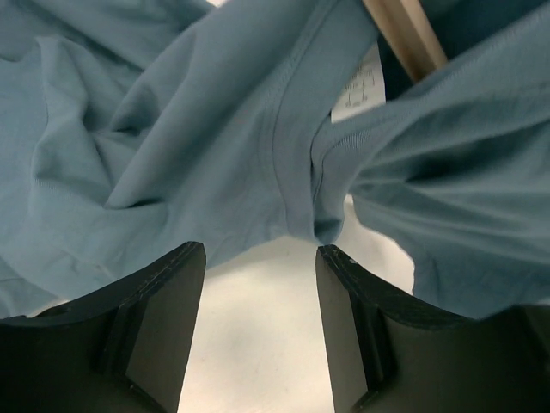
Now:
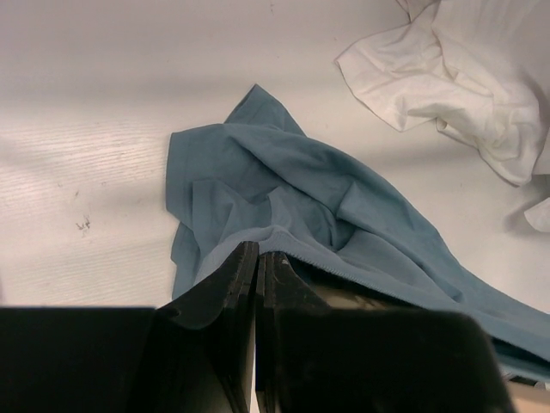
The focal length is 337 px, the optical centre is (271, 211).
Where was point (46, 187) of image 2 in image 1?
out of view
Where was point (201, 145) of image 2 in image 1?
out of view
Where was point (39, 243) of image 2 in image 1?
out of view
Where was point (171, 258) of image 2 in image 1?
out of view
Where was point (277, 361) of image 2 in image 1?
on the gripper
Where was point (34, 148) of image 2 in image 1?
out of view
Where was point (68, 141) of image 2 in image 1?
out of view
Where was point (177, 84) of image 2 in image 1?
out of view
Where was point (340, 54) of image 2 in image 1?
out of view
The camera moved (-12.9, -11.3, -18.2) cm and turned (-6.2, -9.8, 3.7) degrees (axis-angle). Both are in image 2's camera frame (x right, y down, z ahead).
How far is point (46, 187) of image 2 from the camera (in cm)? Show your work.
In image 1: out of view, so can't triangulate
Depth by eye ≈ 36.7 cm
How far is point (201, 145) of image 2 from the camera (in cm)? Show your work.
In image 1: out of view, so can't triangulate
Depth by eye ≈ 40.8 cm
